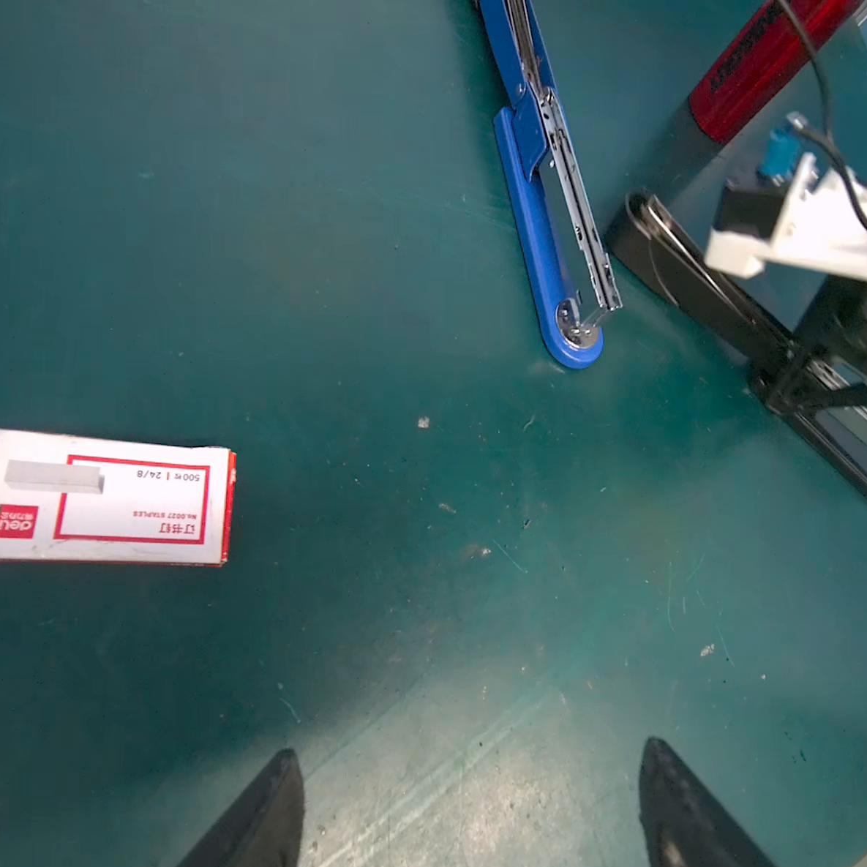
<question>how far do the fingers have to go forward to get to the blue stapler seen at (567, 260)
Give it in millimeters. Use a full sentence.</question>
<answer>Measured along the approach axis, the fingertips are short of the blue stapler seen at (567, 260) by 206 mm.</answer>
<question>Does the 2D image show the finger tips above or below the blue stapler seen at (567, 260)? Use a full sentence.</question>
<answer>The finger tips appear below the blue stapler seen at (567, 260) in the 2D image.</answer>
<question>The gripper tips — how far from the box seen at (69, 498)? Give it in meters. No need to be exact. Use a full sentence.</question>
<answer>The straight-line distance between the gripper tips and the box seen at (69, 498) is 0.15 m.</answer>
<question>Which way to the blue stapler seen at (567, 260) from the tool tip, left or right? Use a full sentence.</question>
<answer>With the gripper as reference, the blue stapler seen at (567, 260) sits to the right.</answer>
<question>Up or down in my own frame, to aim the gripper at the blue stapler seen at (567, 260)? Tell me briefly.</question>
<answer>It's up.</answer>
